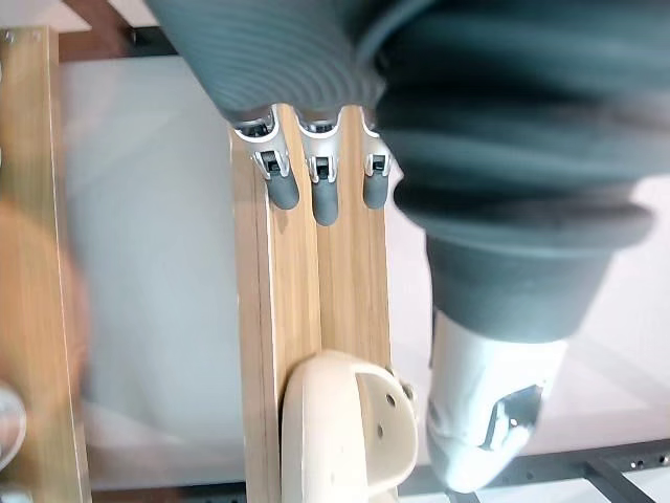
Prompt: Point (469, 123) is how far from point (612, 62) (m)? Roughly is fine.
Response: 0.02 meters

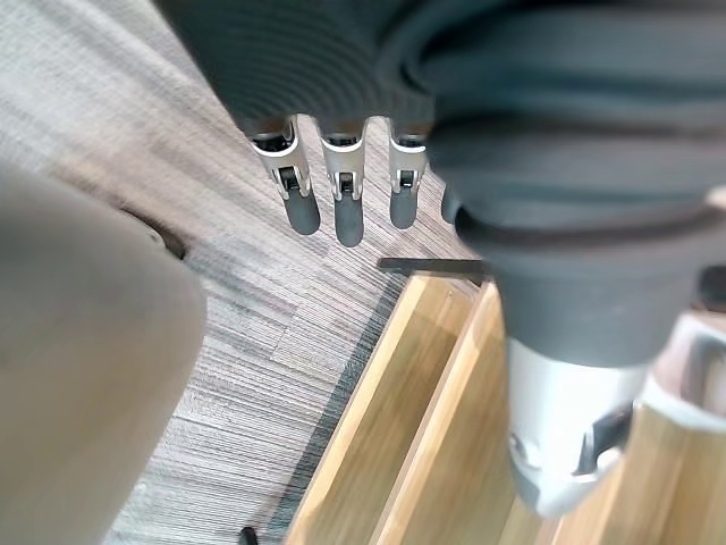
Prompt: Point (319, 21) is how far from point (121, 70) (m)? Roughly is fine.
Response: 0.56 meters

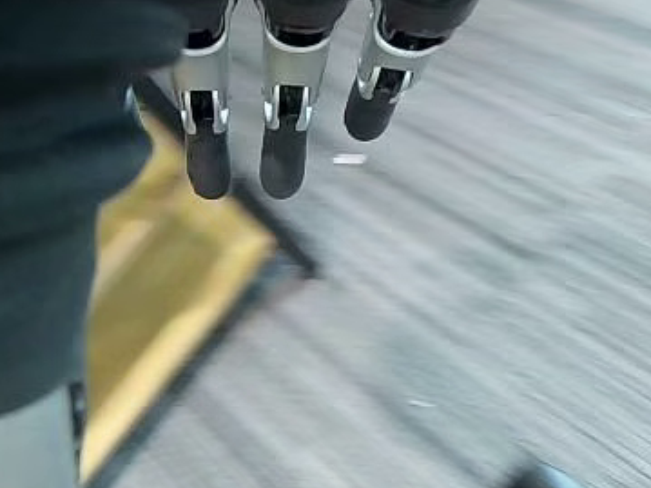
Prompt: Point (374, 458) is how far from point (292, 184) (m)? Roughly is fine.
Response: 0.46 meters

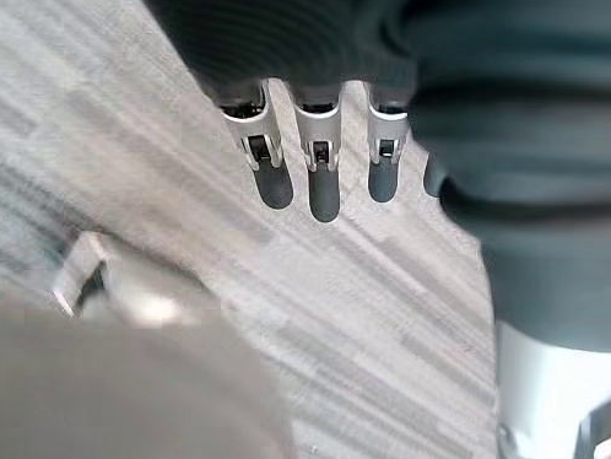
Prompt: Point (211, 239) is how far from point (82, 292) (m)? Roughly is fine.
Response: 0.17 meters

